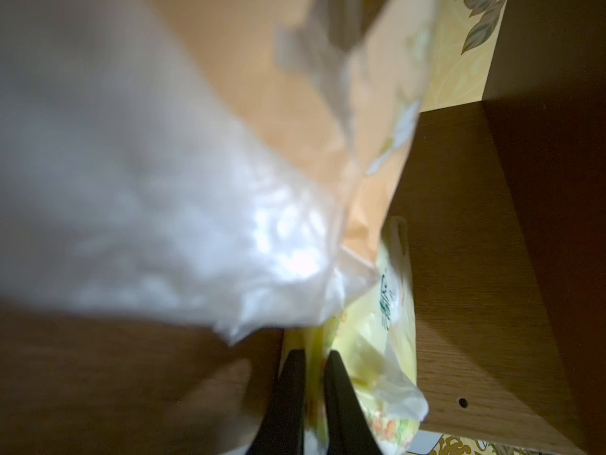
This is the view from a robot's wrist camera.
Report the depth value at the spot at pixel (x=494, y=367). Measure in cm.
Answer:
15.9cm
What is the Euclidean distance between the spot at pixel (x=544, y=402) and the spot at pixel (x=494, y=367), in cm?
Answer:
2.6cm
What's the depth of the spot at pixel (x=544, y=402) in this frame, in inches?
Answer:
5.7in
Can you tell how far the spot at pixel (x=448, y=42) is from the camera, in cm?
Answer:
36.5cm
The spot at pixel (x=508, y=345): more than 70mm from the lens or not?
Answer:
yep
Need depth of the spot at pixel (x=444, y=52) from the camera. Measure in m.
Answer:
0.376m
